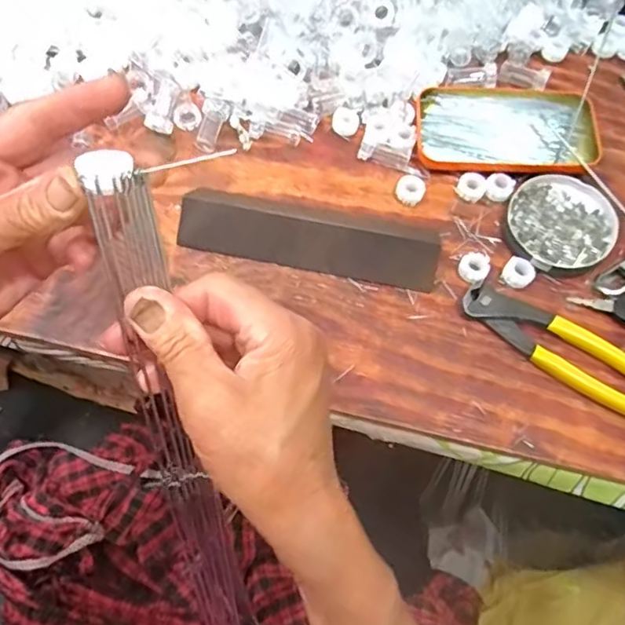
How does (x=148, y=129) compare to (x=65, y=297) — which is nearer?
(x=65, y=297)

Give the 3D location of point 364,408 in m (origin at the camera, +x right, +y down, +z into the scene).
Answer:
(0.036, 0.067, 0.408)

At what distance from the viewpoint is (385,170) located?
479mm

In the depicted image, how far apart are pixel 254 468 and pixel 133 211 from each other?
116 millimetres

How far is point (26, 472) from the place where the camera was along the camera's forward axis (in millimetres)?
547

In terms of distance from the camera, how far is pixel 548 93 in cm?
50.3

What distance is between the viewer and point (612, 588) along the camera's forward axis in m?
0.951

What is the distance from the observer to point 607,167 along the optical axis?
48.6cm

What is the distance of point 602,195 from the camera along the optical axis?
461 mm

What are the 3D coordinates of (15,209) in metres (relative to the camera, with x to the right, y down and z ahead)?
(-0.123, -0.043, 0.242)

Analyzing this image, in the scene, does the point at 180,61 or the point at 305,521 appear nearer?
the point at 305,521

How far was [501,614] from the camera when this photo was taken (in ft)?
2.974

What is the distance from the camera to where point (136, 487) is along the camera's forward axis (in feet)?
1.631

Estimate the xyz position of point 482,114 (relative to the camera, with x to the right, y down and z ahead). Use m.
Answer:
(0.142, -0.166, 0.491)

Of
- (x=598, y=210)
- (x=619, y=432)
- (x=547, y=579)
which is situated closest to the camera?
(x=619, y=432)

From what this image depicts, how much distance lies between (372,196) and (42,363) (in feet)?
2.971

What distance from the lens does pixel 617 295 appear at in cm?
43.3

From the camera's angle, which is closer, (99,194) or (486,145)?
(99,194)

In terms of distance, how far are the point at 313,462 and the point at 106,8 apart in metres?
0.458

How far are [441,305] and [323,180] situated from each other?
0.465 ft

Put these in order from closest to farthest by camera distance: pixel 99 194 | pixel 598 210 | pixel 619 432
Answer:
pixel 99 194 < pixel 619 432 < pixel 598 210

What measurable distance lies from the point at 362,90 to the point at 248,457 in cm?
35.9

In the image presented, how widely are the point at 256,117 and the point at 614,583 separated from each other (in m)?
0.932
